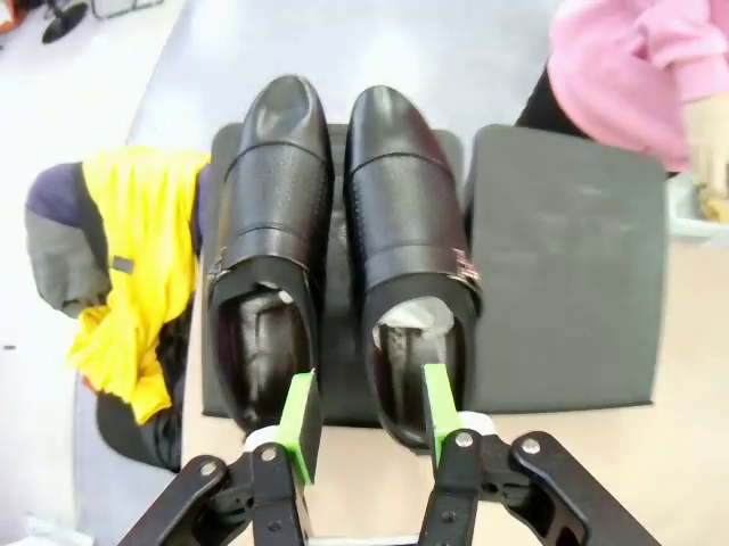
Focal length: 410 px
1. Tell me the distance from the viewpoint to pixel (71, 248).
Roughly 64.2 cm.
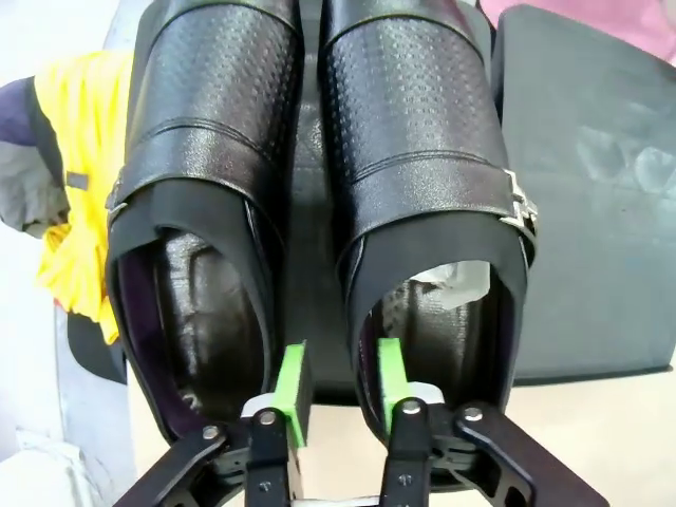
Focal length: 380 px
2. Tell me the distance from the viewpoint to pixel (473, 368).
Roughly 16.3 cm.
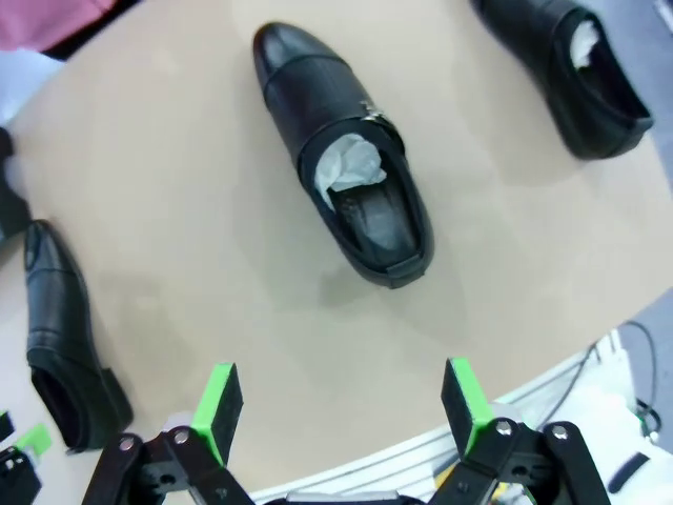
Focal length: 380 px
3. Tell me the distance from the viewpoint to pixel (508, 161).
Roughly 33.4 cm.
